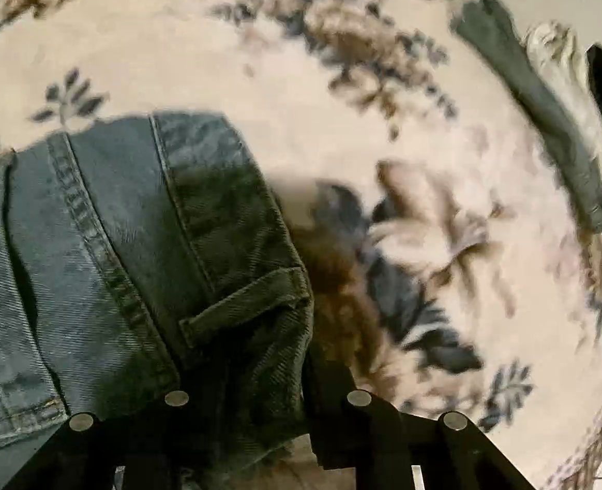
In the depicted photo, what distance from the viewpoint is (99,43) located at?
20.1 centimetres

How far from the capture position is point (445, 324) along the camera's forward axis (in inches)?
8.12

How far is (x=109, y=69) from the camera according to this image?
196 mm

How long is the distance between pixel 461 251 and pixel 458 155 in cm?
9.4

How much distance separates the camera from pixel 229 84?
0.22 metres

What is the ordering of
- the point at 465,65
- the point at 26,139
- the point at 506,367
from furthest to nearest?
the point at 465,65 → the point at 506,367 → the point at 26,139

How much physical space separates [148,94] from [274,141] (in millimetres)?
105

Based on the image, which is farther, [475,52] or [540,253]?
[475,52]

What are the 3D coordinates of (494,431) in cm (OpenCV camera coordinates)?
(16.7, 15.1, 19.4)

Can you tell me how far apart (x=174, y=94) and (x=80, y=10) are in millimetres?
197

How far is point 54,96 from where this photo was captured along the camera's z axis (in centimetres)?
17.7

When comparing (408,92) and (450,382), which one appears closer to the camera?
(450,382)

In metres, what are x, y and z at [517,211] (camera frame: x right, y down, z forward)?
(0.217, -0.035, 0.262)

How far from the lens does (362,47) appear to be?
0.27 metres

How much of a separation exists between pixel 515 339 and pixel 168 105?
337 mm

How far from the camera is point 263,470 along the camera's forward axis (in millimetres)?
152

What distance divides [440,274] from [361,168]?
9.6cm

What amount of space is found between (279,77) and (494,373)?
11.65 inches

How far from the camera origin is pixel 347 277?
19.9 cm

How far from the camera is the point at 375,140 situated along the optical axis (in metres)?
0.23

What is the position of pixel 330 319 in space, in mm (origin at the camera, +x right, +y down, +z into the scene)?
(18, 45, 189)

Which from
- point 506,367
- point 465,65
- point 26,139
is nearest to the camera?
point 26,139
